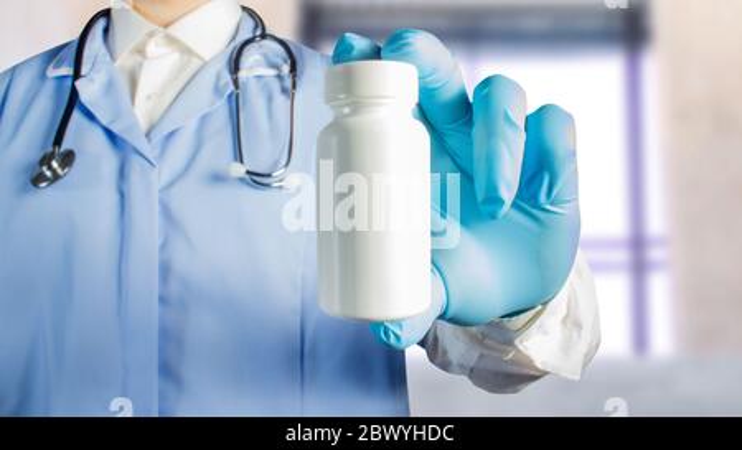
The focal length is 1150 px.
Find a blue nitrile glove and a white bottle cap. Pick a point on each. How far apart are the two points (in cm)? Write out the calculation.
Blue nitrile glove: at (492, 188), depth ~ 47.8 cm
White bottle cap: at (371, 81), depth ~ 44.2 cm
Difference across the image ~ 6.4 cm
Depth difference = 47.8 - 44.2 = 3.6 cm
Distance = sqrt(difference across the image**2 + depth difference**2) = sqrt(6.4**2 + 3.6**2) = 7.3 cm
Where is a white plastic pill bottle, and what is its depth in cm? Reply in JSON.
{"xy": [373, 193], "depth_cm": 46.0}
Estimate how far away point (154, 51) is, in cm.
54.1
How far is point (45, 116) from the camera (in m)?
0.53
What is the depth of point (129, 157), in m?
0.52
